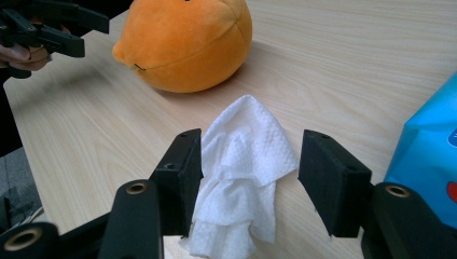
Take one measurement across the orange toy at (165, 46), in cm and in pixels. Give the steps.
True size ≈ 14.5 cm
Opposite edges: (114, 46), (249, 46)
Apparent size = 249 - 114 = 135 px
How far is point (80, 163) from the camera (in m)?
0.24
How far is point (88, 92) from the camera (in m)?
0.34
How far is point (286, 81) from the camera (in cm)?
24.5
